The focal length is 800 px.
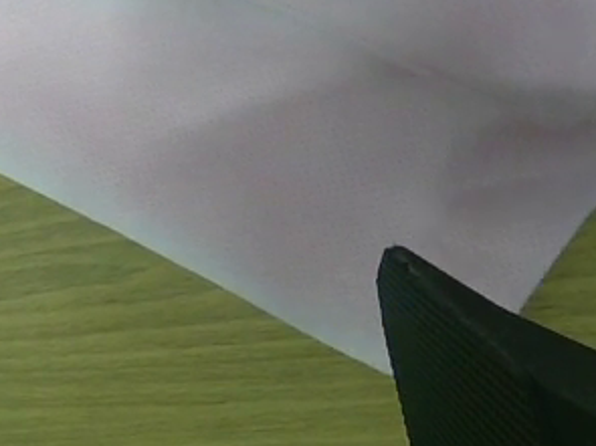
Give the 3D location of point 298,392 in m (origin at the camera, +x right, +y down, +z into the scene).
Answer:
(-0.001, 0.046, 0.222)

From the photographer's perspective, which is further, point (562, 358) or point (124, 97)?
point (124, 97)

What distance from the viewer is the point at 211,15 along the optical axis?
0.559ft

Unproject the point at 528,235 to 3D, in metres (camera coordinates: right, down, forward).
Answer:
(0.048, 0.002, 0.176)

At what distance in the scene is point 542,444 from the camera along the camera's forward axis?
86 millimetres

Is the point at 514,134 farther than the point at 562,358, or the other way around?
the point at 514,134

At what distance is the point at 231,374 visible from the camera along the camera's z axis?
22.6 centimetres

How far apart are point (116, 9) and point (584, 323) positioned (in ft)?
0.413

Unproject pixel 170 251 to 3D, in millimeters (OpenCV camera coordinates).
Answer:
(-34, 7, 208)

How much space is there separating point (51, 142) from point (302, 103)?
70 mm

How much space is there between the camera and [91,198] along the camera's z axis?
0.678 feet

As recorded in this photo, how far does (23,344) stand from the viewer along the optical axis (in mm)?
249

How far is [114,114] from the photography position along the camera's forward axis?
19.1 cm

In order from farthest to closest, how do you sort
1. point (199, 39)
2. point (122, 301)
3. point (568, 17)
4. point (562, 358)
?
point (122, 301) > point (199, 39) > point (568, 17) > point (562, 358)

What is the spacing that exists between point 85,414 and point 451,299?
6.79 inches

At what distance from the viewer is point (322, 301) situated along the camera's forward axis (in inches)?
7.97

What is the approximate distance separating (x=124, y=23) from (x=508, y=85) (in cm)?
8.5

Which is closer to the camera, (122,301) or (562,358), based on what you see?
(562,358)

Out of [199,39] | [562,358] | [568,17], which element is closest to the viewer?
[562,358]

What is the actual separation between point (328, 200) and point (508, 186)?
1.55 inches

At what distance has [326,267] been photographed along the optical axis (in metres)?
0.197

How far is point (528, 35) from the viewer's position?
152 mm

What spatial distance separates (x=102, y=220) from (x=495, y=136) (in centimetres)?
10.4
